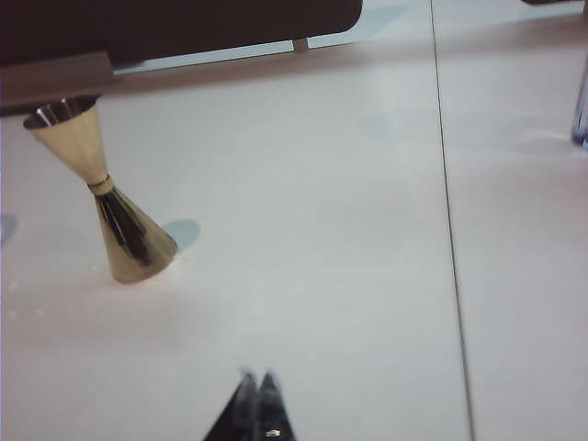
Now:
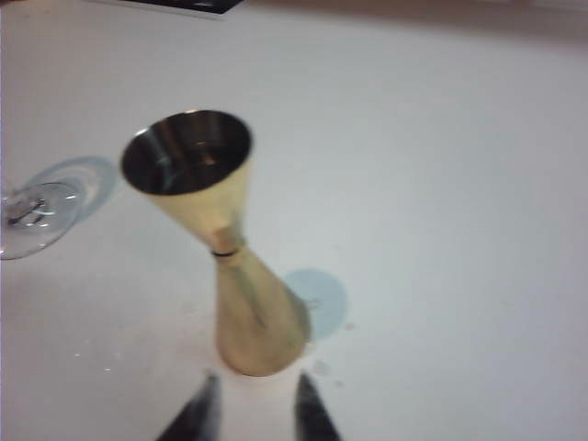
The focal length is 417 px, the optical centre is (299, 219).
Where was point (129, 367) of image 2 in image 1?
[53, 306]
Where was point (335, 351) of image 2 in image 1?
[197, 250]
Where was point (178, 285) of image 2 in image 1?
[81, 258]
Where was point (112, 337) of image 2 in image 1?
[36, 298]
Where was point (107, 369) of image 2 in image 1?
[37, 313]
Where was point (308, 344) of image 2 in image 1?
[179, 254]
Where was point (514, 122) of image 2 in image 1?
[296, 117]
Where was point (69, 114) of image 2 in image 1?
out of view
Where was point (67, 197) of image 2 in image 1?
out of view
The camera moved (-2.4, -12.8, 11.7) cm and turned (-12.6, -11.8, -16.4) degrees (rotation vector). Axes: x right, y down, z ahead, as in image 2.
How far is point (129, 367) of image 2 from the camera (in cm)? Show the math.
In image 1: (53, 306)
Lens distortion: small
Without the rotation = (53, 306) rotated by (12.6, 11.8, 16.4) degrees = (157, 156)
Parallax in y = 156 - 367 = -211 px
Pixels from centre = 156 - 219 = -63 px
Depth = (focal length * move down - pixels from centre * move ahead) / parallax = (417 * (-12.8) - (-63) * 11.7) / (-211) = (-5337.6 - (-737.1)) / (-211) = -4600.5 / (-211) = 21.8 cm
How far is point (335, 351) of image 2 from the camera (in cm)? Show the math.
In image 1: (197, 250)
Lens distortion: small
Without the rotation = (197, 250) rotated by (12.6, 11.8, 16.4) degrees = (292, 142)
Parallax in y = 142 - 351 = -209 px
Pixels from centre = 142 - 219 = -77 px
Depth = (focal length * move down - pixels from centre * move ahead) / parallax = (417 * (-12.8) - (-77) * 11.7) / (-209) = (-5337.6 - (-900.9)) / (-209) = -4436.7 / (-209) = 21.2 cm
